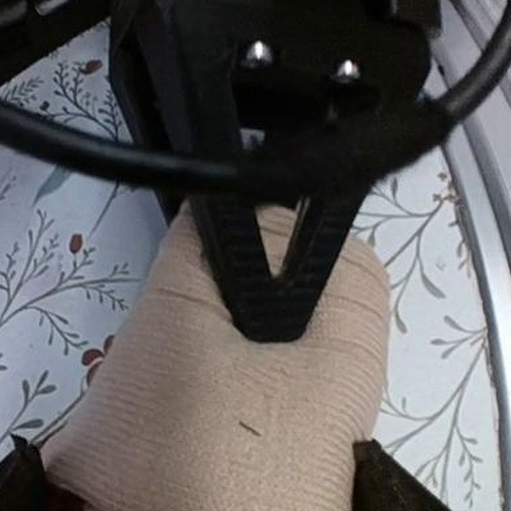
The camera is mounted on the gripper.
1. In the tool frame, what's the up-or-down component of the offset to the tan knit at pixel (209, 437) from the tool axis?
Shift 0.9 in up to line up.
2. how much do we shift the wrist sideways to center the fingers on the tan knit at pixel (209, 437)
Something like 0.1 in to the right.
